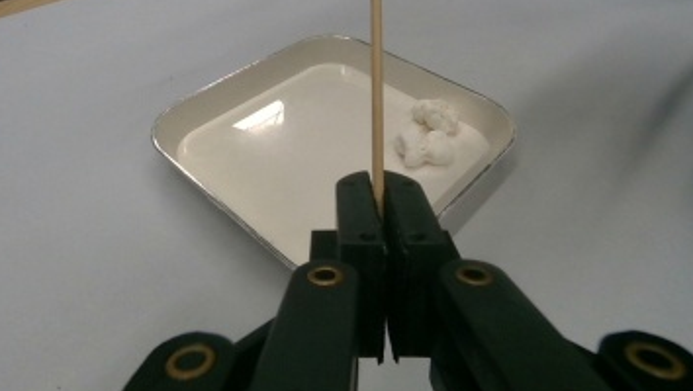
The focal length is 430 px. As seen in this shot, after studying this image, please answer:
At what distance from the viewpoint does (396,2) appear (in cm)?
36.5

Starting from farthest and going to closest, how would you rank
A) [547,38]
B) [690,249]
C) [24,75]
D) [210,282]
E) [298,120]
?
[547,38] → [24,75] → [298,120] → [690,249] → [210,282]

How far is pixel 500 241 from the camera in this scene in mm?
194

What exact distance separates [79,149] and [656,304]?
285mm

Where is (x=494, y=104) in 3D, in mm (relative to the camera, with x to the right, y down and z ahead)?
(81, -50, 234)

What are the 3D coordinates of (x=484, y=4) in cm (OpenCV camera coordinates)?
(12.0, -16.6, 36.7)

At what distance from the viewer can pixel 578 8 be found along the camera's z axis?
36.6cm

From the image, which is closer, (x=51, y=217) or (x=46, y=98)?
(x=51, y=217)

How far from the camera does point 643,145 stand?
24.4cm

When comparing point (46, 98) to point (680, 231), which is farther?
point (46, 98)

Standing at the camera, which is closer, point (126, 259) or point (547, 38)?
point (126, 259)

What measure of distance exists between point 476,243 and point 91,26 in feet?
1.081

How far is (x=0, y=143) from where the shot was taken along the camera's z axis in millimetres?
227

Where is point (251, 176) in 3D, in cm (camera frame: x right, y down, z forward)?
(-4.8, -1.0, 21.4)

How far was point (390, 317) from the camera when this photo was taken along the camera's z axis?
8.4cm

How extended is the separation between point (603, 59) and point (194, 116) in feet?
0.938

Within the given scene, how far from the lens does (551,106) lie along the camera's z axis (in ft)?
0.875

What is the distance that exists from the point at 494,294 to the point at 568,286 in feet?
0.443

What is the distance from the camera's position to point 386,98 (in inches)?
10.35

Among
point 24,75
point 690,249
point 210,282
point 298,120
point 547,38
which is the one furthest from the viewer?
point 547,38

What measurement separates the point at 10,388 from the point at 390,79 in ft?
0.780

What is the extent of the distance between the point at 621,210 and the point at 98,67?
326mm

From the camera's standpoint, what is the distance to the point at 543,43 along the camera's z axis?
0.321 metres
